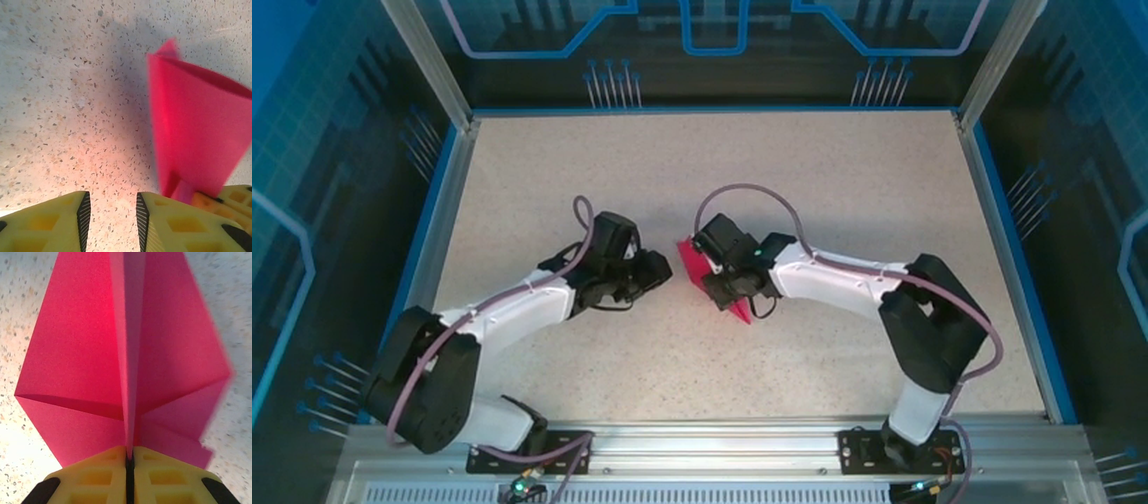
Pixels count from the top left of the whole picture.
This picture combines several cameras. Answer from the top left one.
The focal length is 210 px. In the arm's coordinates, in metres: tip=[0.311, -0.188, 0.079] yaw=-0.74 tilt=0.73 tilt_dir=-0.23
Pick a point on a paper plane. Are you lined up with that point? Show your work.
Paper plane: at (205, 136)
Spot straight below the gripper: (54, 162)
Gap right in the picture ≈ 0.065 m
Gap up in the picture ≈ 0.023 m
Picture right, in the arm's axes = (cos(yaw), sin(yaw)) = (cos(-0.74), sin(-0.74)) = (0.738, -0.674)
Picture up, in the arm's axes = (-sin(yaw), cos(yaw)) = (0.674, 0.738)
Move = gap right * picture right + gap up * picture up = 0.065 * (0.738, -0.674) + 0.023 * (0.674, 0.738) = (0.063, -0.027) m
New position = tip + move = (0.311, -0.188) + (0.063, -0.027) = (0.374, -0.215) m
Length of the move = sqrt(0.063^2 + (-0.027)^2) = 0.069 m
Lined up (within 0.02 m)? 0.069 >= 0.02, so no
